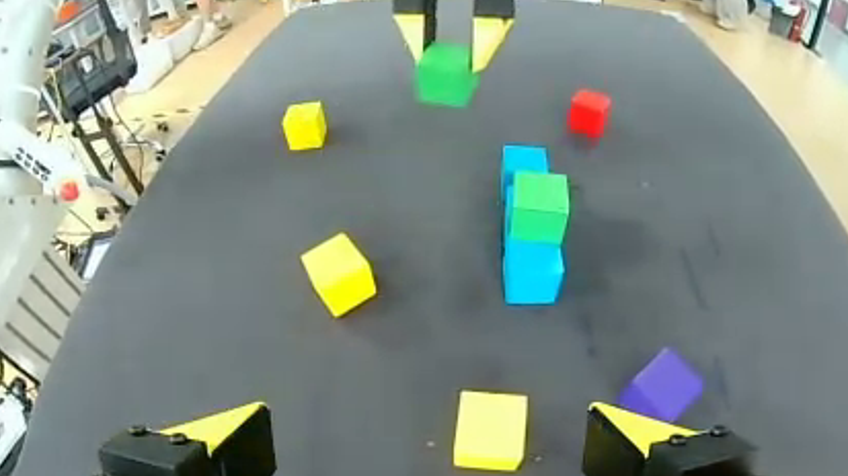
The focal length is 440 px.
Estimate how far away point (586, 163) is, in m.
0.34
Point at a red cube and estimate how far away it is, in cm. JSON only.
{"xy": [588, 113], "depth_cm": 34.7}
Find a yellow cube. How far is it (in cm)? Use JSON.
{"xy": [337, 267], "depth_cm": 23.7}
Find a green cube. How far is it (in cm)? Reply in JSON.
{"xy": [538, 212], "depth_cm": 22.3}
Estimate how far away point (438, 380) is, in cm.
22.6
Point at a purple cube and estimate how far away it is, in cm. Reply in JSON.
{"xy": [666, 386], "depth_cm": 18.4}
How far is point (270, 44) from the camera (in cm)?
54.2
